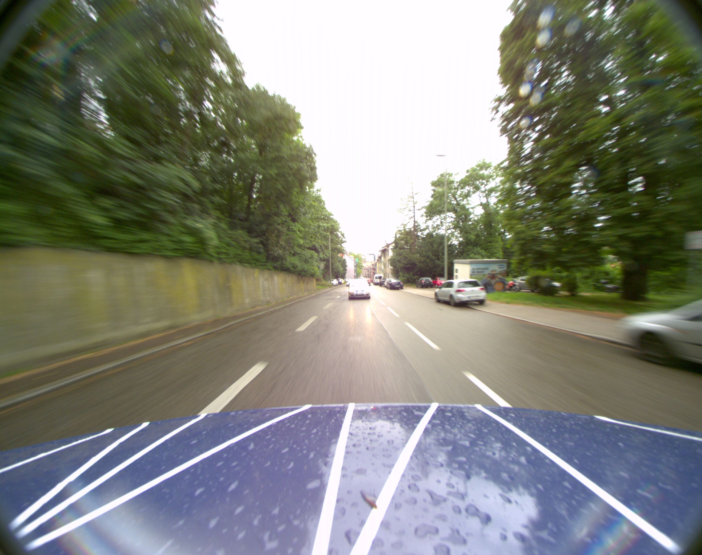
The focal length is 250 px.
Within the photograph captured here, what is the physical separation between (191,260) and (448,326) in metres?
9.55

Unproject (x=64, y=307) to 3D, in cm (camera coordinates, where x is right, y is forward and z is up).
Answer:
(-596, 509, -56)

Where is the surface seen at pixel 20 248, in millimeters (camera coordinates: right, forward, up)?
(-5838, 4333, 559)

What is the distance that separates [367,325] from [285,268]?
12.5m

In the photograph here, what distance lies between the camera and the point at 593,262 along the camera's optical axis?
11263mm

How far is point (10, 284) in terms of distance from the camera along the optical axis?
14.1ft

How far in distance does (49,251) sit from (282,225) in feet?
59.4

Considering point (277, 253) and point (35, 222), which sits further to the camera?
point (277, 253)

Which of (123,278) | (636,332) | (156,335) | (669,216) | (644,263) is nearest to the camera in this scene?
(636,332)

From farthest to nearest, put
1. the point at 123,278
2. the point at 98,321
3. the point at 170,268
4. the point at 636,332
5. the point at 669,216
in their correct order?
the point at 669,216
the point at 170,268
the point at 123,278
the point at 98,321
the point at 636,332

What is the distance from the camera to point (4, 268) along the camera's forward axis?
168 inches

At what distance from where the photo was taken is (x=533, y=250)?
1212 cm

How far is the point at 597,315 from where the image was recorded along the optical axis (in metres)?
11.2

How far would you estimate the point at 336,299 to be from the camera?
20.2 metres

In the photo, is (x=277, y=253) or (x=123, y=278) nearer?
(x=123, y=278)

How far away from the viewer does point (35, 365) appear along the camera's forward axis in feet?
15.0

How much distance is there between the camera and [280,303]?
58.9 ft

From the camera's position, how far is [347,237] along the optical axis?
2687 inches

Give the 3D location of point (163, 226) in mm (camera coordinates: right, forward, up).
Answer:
(-6928, 9046, 1963)

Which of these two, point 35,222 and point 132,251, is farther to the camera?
point 132,251

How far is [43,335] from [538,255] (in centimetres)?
1708

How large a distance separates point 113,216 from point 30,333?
290 cm

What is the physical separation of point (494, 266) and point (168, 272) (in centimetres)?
2102
